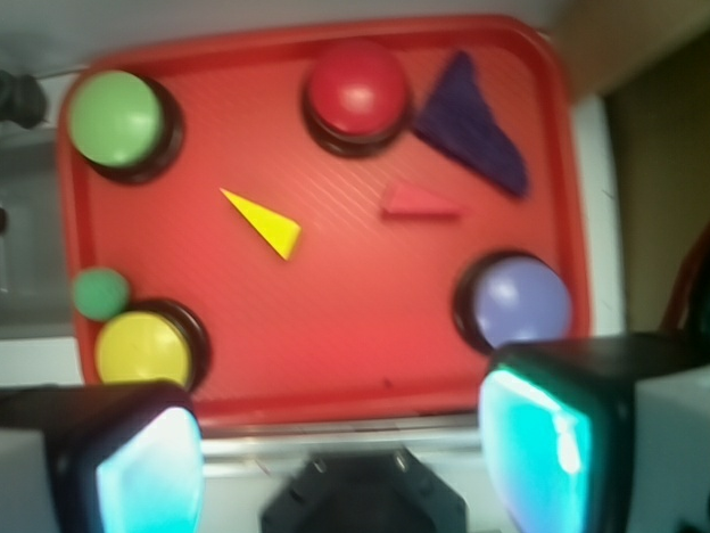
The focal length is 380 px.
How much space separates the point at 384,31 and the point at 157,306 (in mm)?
277

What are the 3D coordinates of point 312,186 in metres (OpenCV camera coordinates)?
(-0.034, -0.064, 0.297)

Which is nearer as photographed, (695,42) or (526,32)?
(695,42)

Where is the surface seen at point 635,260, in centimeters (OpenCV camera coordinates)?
(23.2, -0.5, 30.4)

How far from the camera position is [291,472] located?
0.929ft

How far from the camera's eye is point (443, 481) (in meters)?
0.269

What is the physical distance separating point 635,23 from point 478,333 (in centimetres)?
22.6

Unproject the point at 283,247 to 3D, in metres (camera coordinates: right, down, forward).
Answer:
(-0.050, -0.013, 0.262)

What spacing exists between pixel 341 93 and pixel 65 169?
0.228m

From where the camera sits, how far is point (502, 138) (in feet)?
0.972

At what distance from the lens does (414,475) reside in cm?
26.8

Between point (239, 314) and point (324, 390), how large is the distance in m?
0.090

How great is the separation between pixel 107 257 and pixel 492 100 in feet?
1.108

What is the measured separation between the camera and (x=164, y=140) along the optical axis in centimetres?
27.7

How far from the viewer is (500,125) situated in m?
0.305

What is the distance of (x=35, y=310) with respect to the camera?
30.7 centimetres

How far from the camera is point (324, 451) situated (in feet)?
0.920

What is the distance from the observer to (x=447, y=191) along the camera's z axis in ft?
0.993

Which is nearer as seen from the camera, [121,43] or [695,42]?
[695,42]

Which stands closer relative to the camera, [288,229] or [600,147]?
[288,229]

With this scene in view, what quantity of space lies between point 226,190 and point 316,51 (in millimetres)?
132
